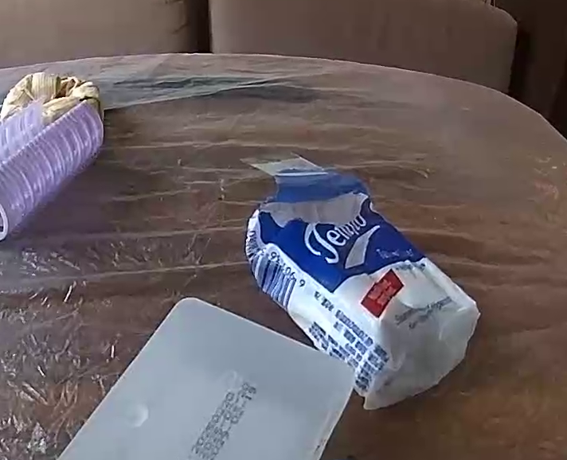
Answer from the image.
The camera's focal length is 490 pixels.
(1) what's the gap in depth from point [307, 414] to point [404, 394]
(in mm)
Solution: approx. 28 millimeters
(2) Can you tell if point [199, 231] is more than 100 millimeters away from the camera?
Solution: yes
(3) What is the distance between point [404, 394] and point [30, 239], measured point to point? (in mm)
Solution: approx. 152 millimeters
(4) Say which is more distant from the camera: point [261, 362] or point [30, 239].
Solution: point [30, 239]
(5) Point [475, 48]: more than 2200 millimeters from the lens or not?
Solution: no
(6) Would point [398, 24] be more than 2000 millimeters from the camera in this shot?
Solution: no
